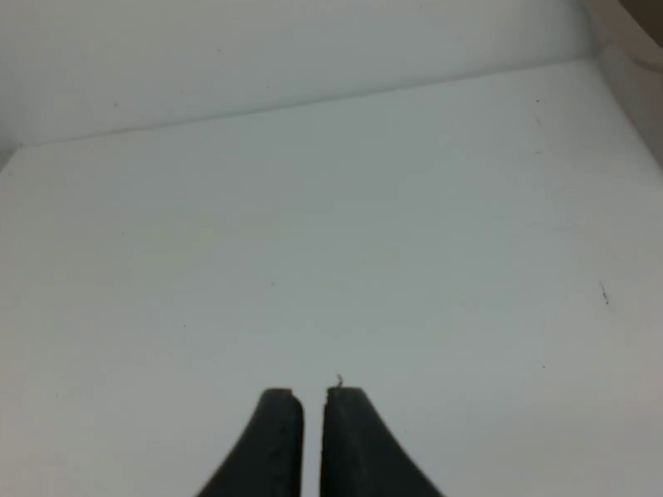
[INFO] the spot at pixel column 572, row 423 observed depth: 30.3 centimeters
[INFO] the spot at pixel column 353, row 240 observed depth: 42.2 centimeters
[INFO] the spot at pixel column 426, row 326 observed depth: 35.9 centimeters
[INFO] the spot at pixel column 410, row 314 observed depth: 36.7 centimeters
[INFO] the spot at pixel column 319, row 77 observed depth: 56.4 centimeters
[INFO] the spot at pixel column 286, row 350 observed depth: 35.8 centimeters
